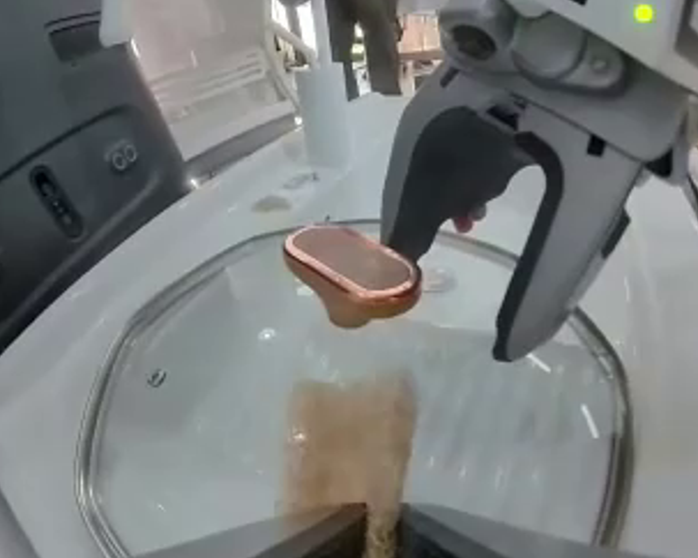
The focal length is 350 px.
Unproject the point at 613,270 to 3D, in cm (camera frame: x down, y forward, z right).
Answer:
(-1.2, 22.5, 20.3)

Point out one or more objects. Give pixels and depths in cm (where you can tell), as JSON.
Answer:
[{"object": "glass", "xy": [183, 406]}, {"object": "sponge", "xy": [355, 450], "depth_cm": 11.4}]

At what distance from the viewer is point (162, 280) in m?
0.283

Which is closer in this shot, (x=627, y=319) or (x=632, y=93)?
(x=632, y=93)

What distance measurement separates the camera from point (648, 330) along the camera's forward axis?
0.583 feet

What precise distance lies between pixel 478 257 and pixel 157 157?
483 millimetres

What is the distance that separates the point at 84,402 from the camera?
18.6 centimetres

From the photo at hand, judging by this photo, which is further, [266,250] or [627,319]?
[266,250]

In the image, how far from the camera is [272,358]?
0.751 feet

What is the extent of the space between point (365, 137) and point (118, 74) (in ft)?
1.159

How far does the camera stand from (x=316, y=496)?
10.5 cm

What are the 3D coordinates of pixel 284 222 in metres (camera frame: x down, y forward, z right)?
(-0.057, 0.343, -0.064)

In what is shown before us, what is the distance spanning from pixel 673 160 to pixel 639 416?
12.9 centimetres

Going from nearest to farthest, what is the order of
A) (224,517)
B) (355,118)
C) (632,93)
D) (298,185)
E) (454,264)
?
(632,93), (224,517), (454,264), (298,185), (355,118)

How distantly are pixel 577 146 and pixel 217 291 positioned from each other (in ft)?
0.825

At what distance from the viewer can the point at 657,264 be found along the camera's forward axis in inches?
8.78

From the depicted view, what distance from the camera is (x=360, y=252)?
0.154 m

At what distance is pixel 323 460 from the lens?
114 mm
